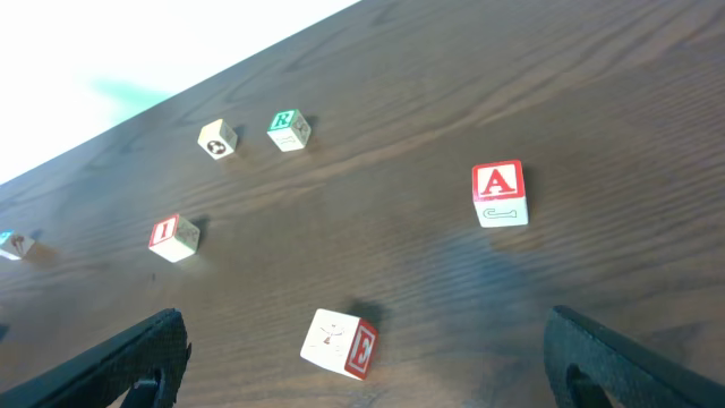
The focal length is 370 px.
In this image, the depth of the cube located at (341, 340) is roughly 20.8 centimeters.
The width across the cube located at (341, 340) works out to 4.0 centimeters.
